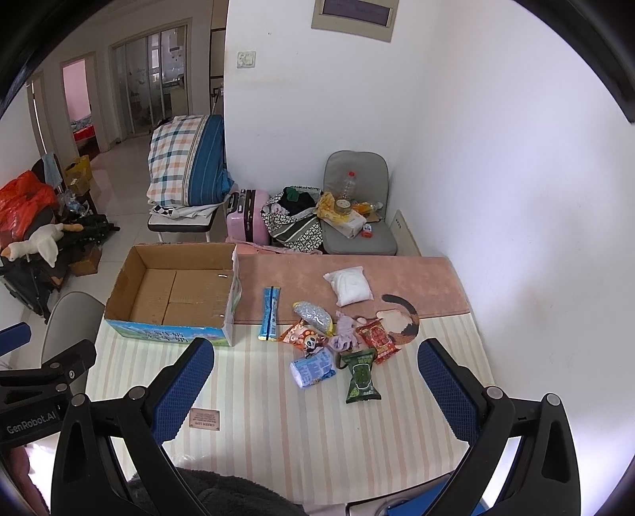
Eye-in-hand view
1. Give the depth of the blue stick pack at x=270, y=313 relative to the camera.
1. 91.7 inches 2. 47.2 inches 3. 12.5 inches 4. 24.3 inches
4.
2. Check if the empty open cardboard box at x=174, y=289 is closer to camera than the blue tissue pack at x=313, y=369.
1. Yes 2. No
2.
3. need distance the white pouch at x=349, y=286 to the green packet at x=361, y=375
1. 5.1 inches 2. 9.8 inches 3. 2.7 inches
2.
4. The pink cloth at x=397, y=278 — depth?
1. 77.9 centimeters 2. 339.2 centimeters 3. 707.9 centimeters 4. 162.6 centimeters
1.
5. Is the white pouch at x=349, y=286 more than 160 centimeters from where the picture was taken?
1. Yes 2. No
2.
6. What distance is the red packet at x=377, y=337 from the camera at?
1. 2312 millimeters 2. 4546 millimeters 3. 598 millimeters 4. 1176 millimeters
3.
